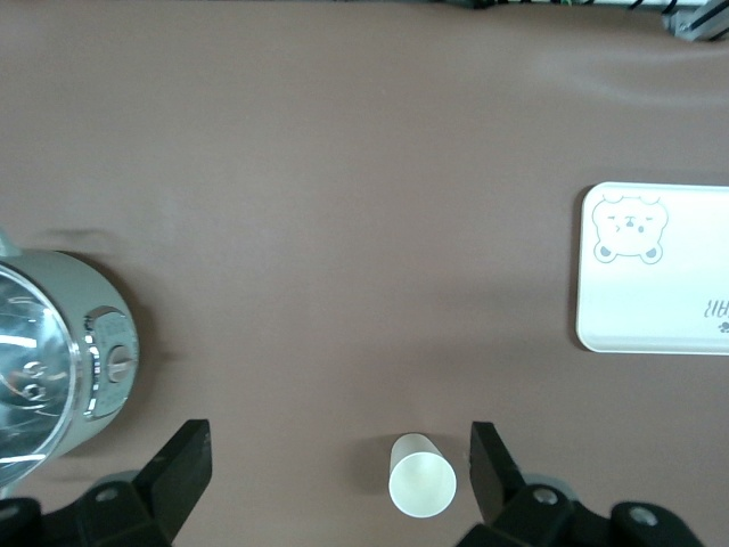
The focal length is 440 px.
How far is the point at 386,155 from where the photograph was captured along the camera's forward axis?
56.7 cm

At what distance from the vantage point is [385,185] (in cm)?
56.9

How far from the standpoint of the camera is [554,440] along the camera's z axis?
58.8 cm

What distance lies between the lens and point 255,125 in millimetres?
561

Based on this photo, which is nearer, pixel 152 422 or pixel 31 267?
pixel 31 267

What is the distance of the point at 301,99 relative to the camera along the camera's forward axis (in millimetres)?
561

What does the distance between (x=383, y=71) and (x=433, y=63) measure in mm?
66

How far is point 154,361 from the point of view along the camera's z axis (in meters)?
0.568

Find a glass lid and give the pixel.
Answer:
[57, 354]

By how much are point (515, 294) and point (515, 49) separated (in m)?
0.318

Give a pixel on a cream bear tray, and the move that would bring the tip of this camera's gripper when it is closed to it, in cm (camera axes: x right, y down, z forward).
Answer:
(654, 269), offset (39.0, -7.4, 41.6)

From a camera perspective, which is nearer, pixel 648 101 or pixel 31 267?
pixel 31 267

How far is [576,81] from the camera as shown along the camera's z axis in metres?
0.572

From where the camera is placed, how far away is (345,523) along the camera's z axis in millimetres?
584

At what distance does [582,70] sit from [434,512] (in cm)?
57.9

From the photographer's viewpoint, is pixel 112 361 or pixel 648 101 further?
pixel 648 101

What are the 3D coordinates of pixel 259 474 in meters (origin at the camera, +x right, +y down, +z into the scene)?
(-0.143, 0.258, 0.578)

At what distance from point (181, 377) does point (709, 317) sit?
702 mm

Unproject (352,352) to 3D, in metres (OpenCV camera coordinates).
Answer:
(-0.020, 0.096, 0.575)
